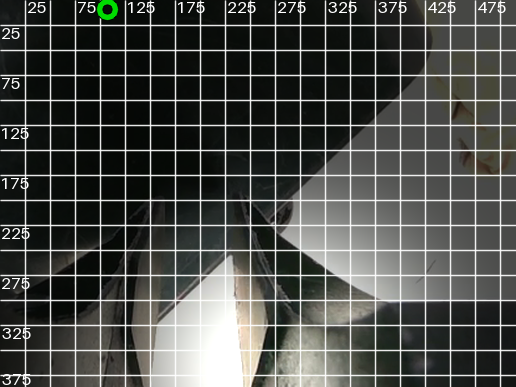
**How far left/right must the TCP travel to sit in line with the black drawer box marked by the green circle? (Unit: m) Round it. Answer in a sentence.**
Laterally, the black drawer box marked by the green circle lies away from the gripper tips by 0.02m to the left.

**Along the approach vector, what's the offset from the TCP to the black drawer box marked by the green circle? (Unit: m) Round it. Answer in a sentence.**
In the pointing direction, the distance still to close between the jaws and the black drawer box marked by the green circle is 0.03m.

